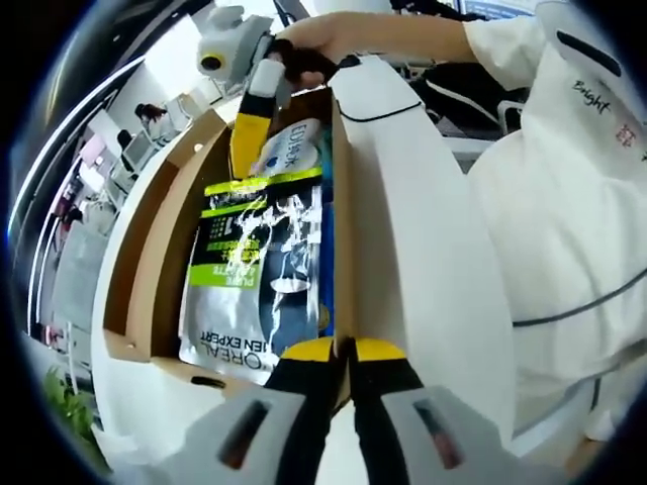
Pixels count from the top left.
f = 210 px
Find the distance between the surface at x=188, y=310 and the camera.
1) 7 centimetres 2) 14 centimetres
2
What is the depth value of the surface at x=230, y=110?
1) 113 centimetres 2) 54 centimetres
2
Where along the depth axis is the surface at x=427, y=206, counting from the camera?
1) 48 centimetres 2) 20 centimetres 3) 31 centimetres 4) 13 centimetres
2
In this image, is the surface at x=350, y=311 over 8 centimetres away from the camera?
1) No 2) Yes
2
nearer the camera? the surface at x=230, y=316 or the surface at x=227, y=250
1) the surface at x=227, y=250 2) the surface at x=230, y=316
2
